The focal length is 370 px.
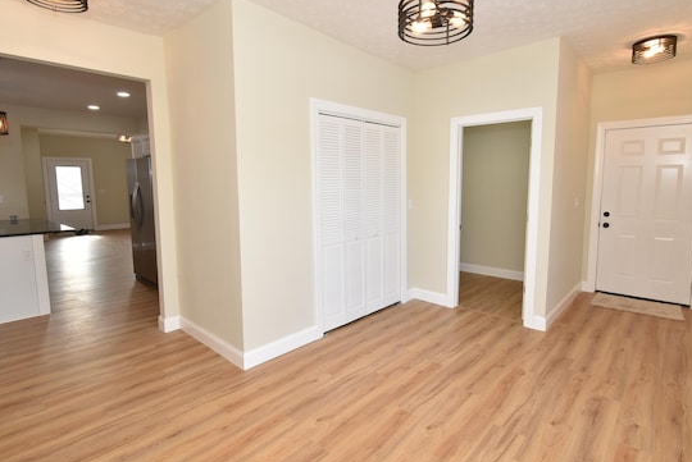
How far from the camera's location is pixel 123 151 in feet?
36.4

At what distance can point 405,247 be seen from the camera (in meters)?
4.32

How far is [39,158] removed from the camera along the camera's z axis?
9063 millimetres

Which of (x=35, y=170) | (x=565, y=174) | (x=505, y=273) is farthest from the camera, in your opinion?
(x=35, y=170)

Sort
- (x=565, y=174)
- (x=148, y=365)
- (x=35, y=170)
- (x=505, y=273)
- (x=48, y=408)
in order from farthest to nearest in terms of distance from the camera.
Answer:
1. (x=35, y=170)
2. (x=505, y=273)
3. (x=565, y=174)
4. (x=148, y=365)
5. (x=48, y=408)

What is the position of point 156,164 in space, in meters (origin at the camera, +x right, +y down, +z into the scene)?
(-1.71, -0.62, 3.46)

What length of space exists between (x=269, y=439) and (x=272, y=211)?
1.56m

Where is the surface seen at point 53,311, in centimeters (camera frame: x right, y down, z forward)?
(-319, 88, 430)

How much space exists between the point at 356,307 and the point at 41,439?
2433mm

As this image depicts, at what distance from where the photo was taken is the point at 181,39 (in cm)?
313

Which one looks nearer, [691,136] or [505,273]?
[691,136]

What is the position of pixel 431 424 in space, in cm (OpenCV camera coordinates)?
(52, 116, 224)

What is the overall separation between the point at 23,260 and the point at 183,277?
6.14ft

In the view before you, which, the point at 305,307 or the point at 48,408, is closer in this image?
the point at 48,408

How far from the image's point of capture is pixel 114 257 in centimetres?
717

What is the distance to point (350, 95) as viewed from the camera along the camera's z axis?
344 centimetres

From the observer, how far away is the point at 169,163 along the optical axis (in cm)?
349

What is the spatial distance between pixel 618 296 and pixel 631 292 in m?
0.14

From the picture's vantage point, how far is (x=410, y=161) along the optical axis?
423 cm

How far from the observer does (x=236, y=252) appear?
9.35ft

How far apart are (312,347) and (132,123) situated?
21.3ft

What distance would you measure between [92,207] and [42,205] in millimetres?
1290

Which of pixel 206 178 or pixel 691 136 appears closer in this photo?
pixel 206 178
